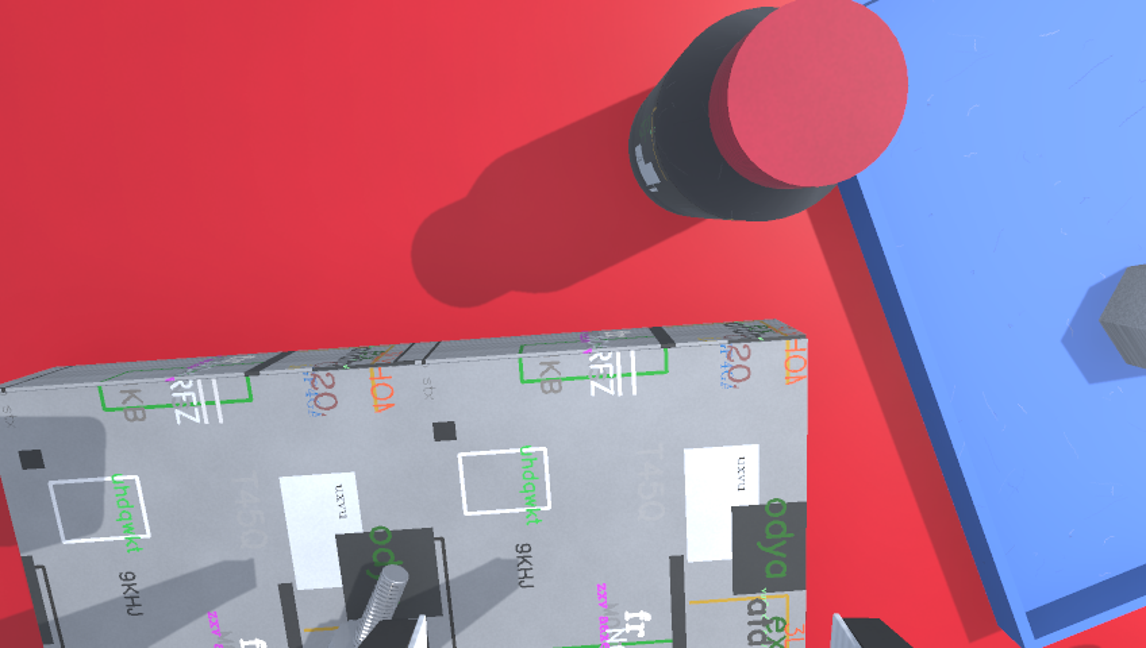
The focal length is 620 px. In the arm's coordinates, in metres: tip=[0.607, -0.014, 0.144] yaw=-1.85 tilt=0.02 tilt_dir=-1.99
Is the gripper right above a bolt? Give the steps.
Bolt: pixel (375, 610)
Where the gripper would land: (599, 456)
Offset right in the picture: about -0.063 m
Offset up in the picture: about -0.039 m
Picture right, in the arm's axes = (cos(yaw), sin(yaw)) = (cos(-1.85), sin(-1.85)) = (-0.276, -0.961)
Picture up, in the arm's axes = (-sin(yaw), cos(yaw)) = (0.961, -0.276)
Move = offset right * picture right + offset up * picture up = -0.063 * (-0.276, -0.961) + (-0.039) * (0.961, -0.276) = (-0.020, 0.071) m
Target = tip + move = (0.607, -0.014) + (-0.020, 0.071) = (0.587, 0.057) m
Length of the move = sqrt((-0.020)^2 + 0.071^2) = 0.074 m
Lined up (within 0.02 m)? 0.074 >= 0.02, so no
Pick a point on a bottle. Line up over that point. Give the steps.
Bottle: pixel (770, 111)
Where the gripper would land: (599, 456)
Offset right in the picture: about 0.024 m
Offset up in the picture: about 0.087 m
Picture right, in the arm's axes = (cos(yaw), sin(yaw)) = (cos(-1.85), sin(-1.85)) = (-0.276, -0.961)
Picture up, in the arm's axes = (-sin(yaw), cos(yaw)) = (0.961, -0.276)
Move = offset right * picture right + offset up * picture up = 0.024 * (-0.276, -0.961) + 0.087 * (0.961, -0.276) = (0.077, -0.047) m
Target = tip + move = (0.607, -0.014) + (0.077, -0.047) = (0.684, -0.061) m
Length of the move = sqrt(0.077^2 + (-0.047)^2) = 0.090 m
Already lined up (within 0.02 m)? 0.090 >= 0.02, so no
